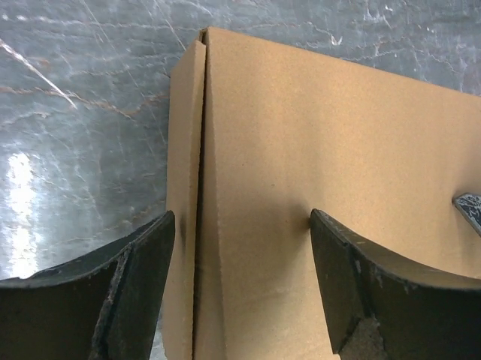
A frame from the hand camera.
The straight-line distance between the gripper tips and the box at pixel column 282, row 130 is 0.05 m.
